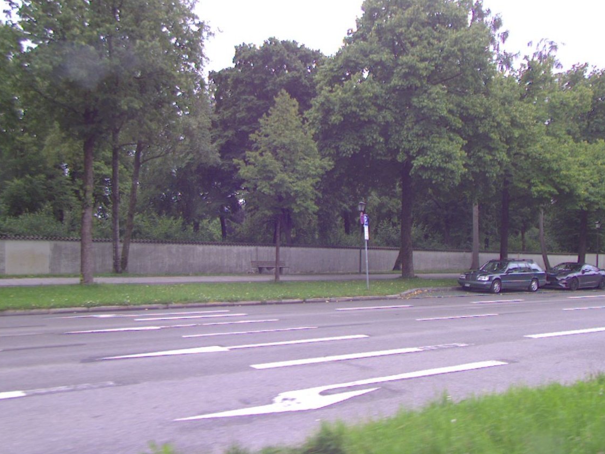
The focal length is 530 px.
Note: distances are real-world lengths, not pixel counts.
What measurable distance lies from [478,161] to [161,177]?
21.6 metres

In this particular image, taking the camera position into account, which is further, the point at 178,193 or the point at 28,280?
the point at 178,193

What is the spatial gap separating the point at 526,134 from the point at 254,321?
20410mm

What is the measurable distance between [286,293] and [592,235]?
50525 mm

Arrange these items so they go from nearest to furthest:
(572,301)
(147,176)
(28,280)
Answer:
(572,301)
(28,280)
(147,176)

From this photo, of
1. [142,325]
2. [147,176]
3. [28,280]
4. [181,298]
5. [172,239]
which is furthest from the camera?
[147,176]

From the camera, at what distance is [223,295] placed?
1663 cm

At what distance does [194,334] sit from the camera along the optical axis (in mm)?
9008

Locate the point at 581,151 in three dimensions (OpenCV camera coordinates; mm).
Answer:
(14444, -3733, 28553)

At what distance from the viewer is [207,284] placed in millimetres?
18648

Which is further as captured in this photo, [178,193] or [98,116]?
[178,193]

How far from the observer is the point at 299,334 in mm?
9139

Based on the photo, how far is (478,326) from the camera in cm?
1061

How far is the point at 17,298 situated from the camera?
44.2ft

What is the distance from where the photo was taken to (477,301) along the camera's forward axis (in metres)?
16.5

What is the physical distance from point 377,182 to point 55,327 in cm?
2369

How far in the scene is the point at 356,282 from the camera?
870 inches

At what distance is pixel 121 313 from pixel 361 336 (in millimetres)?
6221

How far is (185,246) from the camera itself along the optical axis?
31.1 metres

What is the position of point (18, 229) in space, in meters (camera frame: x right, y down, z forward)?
(-14.66, 0.14, 26.44)

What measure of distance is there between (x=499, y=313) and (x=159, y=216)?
70.9ft

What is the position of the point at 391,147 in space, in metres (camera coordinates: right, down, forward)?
(4.36, -3.76, 26.47)

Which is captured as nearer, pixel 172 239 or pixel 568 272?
pixel 568 272
